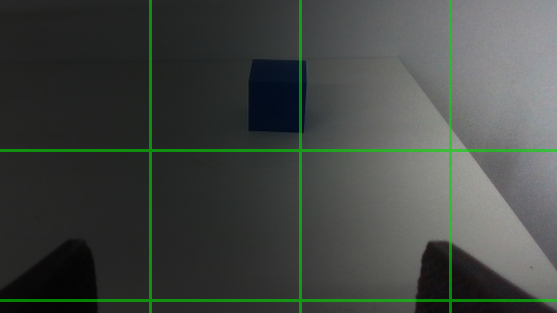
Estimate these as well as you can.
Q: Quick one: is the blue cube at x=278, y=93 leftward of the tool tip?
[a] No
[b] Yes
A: a
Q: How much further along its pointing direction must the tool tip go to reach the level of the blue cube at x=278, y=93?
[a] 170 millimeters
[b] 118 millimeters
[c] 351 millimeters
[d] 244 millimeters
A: c
